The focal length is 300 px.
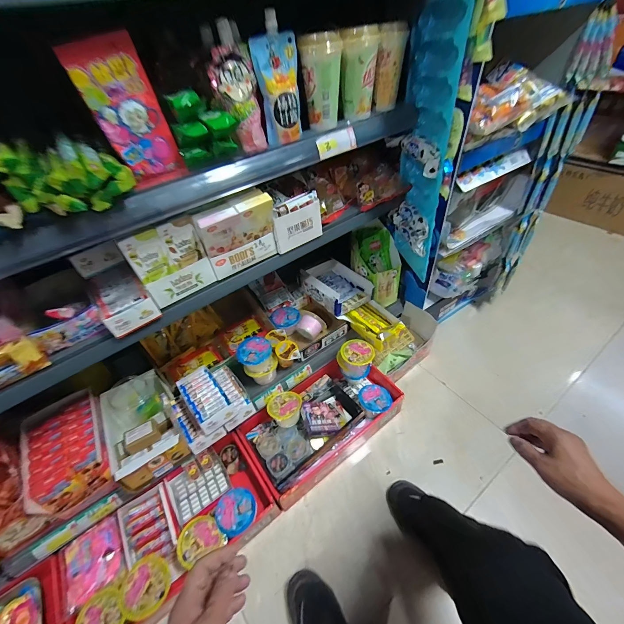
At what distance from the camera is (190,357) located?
0.93 m

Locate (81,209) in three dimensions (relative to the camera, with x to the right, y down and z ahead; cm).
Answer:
(-29.2, -13.0, 38.4)

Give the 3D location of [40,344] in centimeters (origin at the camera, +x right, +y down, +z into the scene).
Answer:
(-45.4, 5.4, 50.7)

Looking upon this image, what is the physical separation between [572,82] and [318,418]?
1.10 m

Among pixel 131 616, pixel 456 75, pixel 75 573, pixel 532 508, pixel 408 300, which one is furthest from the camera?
pixel 408 300

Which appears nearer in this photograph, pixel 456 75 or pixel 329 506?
pixel 456 75

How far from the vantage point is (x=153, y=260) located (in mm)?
533

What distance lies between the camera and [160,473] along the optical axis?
0.70m

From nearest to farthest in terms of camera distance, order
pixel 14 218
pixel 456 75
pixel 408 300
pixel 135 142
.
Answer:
1. pixel 14 218
2. pixel 135 142
3. pixel 456 75
4. pixel 408 300

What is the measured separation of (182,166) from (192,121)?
0.214 feet

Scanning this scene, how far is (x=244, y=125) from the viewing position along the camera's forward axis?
49.5 centimetres

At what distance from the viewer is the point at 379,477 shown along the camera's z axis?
2.800ft

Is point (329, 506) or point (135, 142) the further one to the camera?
point (329, 506)

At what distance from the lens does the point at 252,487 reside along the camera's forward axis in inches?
32.33

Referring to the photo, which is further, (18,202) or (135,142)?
(135,142)

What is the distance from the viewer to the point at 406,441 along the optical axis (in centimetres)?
91.6

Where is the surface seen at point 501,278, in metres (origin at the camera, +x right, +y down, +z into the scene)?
(0.731, -0.130, 1.169)

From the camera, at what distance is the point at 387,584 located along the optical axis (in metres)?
0.70

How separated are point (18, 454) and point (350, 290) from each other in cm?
93.9

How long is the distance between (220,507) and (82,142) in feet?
2.54

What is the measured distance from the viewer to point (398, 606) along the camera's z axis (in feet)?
2.21

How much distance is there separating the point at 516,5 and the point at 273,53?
1.755 ft

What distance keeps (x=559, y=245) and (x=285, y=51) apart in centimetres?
177.2
